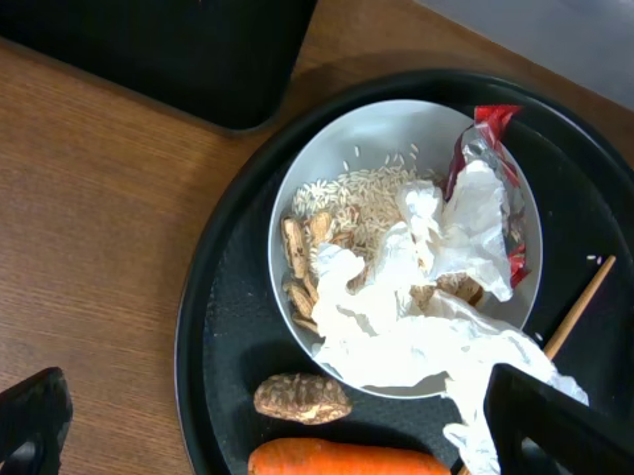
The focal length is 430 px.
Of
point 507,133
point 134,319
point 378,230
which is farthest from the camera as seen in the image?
point 507,133

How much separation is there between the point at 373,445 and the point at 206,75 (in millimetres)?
259

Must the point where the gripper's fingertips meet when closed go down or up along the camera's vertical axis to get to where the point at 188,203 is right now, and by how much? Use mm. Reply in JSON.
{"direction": "up", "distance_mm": 55}

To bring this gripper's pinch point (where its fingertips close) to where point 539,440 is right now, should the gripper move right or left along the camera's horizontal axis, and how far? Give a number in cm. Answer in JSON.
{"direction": "right", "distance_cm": 4.9}

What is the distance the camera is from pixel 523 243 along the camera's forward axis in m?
0.293

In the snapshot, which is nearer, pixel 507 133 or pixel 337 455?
pixel 337 455

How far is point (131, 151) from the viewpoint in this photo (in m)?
0.248

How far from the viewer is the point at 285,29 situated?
0.275 m

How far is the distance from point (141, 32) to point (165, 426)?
238mm

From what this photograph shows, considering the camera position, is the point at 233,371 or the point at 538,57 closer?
the point at 233,371

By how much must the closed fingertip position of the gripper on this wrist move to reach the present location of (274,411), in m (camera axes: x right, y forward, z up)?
(-0.017, 0.159, -0.069)

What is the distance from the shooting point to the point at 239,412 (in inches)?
10.19

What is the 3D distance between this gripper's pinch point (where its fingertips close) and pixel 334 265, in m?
0.147

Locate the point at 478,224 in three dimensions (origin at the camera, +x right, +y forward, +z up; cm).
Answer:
(8.9, 24.6, 0.7)

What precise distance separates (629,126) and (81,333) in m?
0.423

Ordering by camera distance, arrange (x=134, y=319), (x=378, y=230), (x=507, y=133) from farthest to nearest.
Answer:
1. (x=507, y=133)
2. (x=378, y=230)
3. (x=134, y=319)

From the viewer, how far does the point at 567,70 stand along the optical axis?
33.4cm

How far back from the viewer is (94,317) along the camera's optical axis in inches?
9.40

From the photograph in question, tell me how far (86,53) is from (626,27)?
39.4 centimetres

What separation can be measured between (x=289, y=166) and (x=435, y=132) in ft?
0.330

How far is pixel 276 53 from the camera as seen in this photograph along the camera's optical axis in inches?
10.74

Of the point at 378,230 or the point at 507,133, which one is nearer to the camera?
the point at 378,230

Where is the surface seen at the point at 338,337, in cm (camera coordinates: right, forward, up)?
(1.2, 24.5, -5.7)

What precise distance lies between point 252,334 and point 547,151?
0.251 m

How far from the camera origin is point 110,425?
0.785ft

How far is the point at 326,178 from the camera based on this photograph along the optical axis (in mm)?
274

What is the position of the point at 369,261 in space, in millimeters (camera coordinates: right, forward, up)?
(30, 256, -14)
